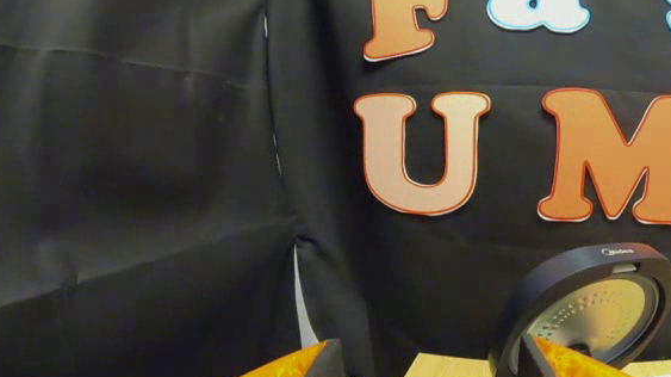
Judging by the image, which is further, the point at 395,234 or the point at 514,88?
the point at 395,234

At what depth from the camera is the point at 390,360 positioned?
1104 millimetres

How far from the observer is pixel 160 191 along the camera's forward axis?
2.268 feet

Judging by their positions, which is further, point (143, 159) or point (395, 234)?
point (395, 234)

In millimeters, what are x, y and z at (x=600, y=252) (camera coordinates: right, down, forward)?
(256, 75, 305)

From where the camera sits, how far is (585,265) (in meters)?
0.294

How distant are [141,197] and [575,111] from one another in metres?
0.870

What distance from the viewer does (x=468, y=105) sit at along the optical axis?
780mm

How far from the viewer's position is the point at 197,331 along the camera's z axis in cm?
72.4

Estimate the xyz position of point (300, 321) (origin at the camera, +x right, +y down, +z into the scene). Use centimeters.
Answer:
(-12.2, 45.9, 110.8)

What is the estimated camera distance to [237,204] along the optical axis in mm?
899

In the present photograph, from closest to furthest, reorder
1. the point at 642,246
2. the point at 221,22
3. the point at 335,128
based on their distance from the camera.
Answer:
the point at 642,246
the point at 221,22
the point at 335,128

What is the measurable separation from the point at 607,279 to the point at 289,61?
97.6cm

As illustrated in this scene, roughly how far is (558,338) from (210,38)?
3.157 feet

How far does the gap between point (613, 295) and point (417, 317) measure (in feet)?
2.214

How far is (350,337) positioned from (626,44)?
1156 mm

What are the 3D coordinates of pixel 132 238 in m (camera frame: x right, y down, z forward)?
(-0.372, 0.099, 0.618)

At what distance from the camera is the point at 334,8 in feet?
3.077

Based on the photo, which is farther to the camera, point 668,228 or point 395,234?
point 395,234

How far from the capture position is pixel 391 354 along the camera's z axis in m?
1.092

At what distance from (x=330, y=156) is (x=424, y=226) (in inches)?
13.31

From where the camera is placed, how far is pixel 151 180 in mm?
674

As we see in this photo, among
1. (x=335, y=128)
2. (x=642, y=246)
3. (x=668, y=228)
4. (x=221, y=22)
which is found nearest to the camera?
(x=642, y=246)
